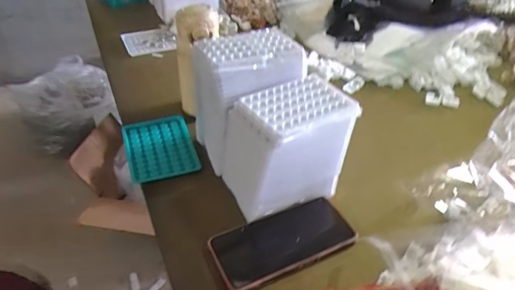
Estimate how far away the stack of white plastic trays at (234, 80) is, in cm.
55.7
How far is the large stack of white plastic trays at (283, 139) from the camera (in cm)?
51.1
